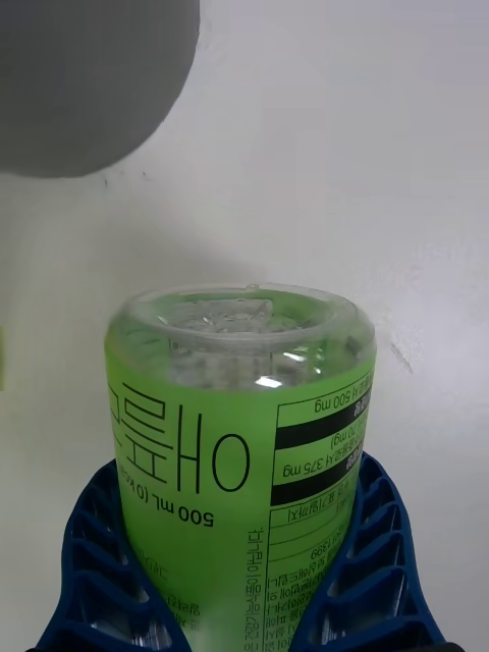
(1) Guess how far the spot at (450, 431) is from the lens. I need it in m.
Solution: The spot at (450, 431) is at a depth of 0.191 meters.
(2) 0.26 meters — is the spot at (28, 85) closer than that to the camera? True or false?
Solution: true
